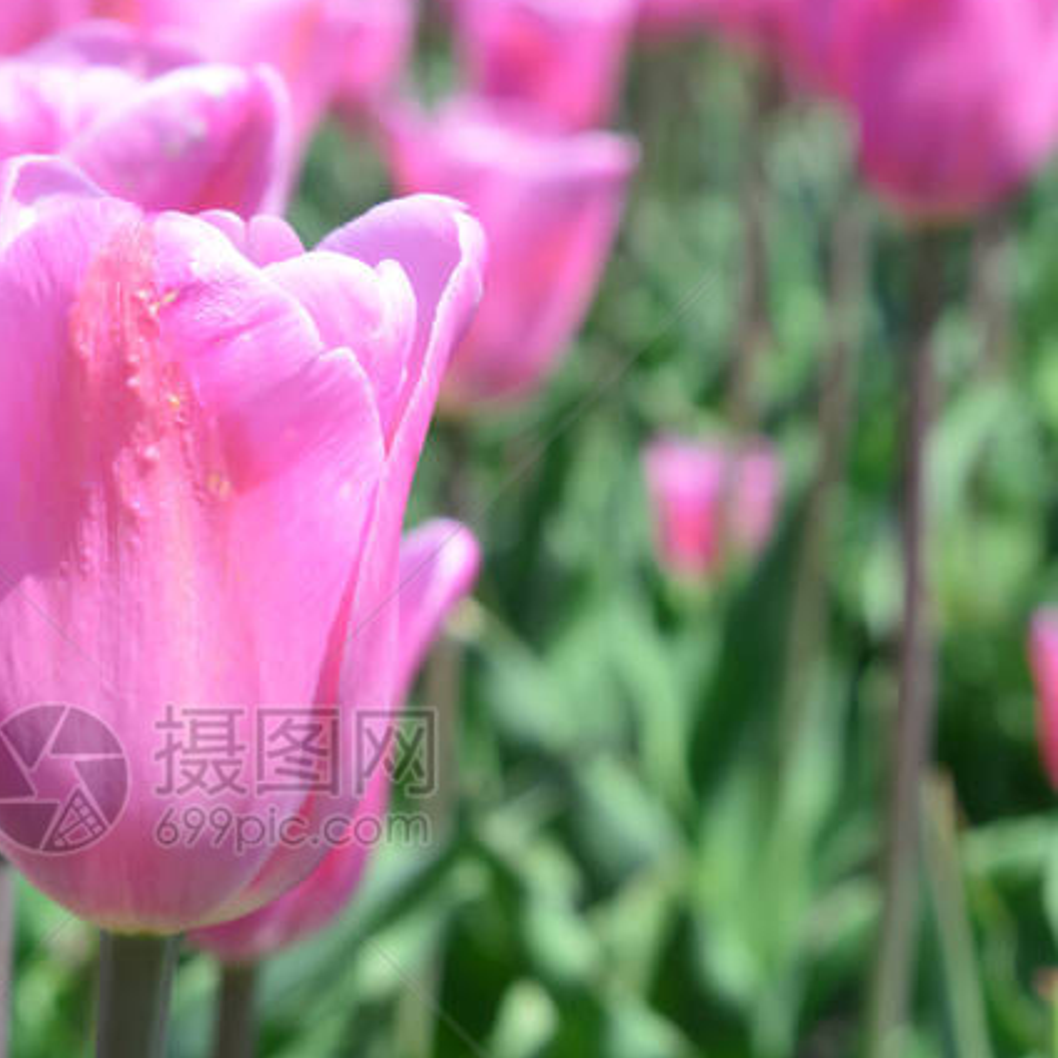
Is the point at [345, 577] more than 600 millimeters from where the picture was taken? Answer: no
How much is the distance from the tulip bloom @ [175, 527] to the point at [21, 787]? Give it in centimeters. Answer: 3 centimeters
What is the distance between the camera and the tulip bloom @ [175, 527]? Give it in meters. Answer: 0.40 meters
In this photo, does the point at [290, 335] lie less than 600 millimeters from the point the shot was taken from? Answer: yes
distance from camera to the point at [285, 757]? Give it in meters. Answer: 0.41 meters
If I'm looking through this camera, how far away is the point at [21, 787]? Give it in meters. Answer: 0.41 meters
